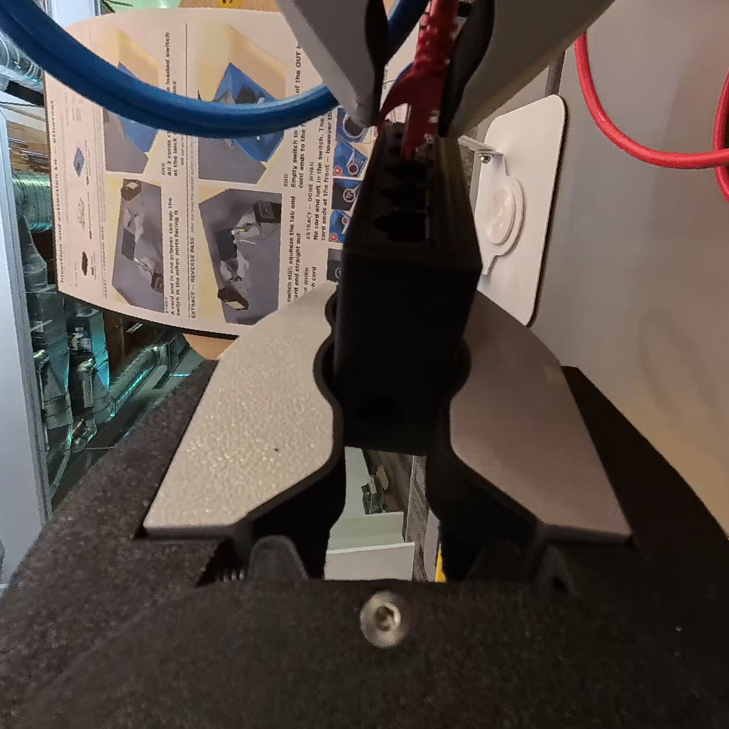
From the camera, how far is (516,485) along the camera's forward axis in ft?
0.23

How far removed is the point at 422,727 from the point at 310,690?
12 mm

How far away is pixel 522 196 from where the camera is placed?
0.42m

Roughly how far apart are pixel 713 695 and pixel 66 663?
7.1 cm

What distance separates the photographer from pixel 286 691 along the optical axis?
49 millimetres

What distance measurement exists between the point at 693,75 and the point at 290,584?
1.124 ft

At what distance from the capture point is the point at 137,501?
71mm

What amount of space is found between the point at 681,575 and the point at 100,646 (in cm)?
7.1

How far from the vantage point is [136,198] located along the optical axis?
16.59 inches

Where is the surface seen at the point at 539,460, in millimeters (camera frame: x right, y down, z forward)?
(30, 15, 73)

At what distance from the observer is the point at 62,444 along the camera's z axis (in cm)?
376.8

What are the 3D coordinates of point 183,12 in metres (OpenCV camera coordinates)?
(-0.153, -0.301, 0.344)

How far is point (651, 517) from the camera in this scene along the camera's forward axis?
6.5cm

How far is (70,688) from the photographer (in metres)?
0.05

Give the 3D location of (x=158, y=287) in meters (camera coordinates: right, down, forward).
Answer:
(-0.203, -0.082, 0.441)

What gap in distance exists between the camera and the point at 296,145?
36.2 cm
